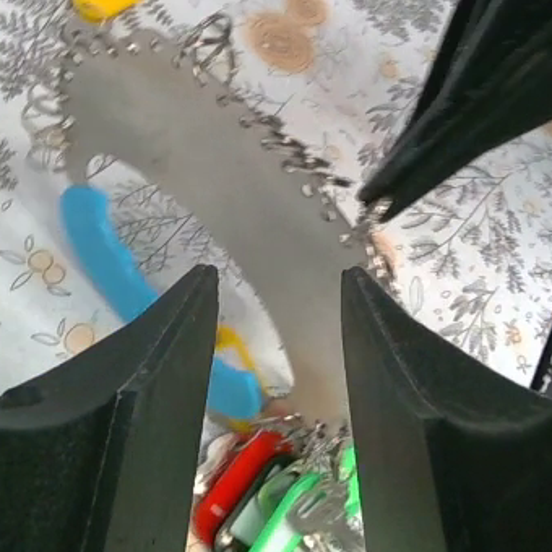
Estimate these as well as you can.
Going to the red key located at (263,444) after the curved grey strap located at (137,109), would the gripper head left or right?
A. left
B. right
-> B
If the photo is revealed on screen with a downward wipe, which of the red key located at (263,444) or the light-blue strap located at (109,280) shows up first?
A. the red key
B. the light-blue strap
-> B
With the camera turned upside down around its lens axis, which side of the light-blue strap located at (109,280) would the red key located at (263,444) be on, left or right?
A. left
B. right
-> A
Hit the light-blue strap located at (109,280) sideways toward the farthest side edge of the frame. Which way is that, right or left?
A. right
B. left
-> A
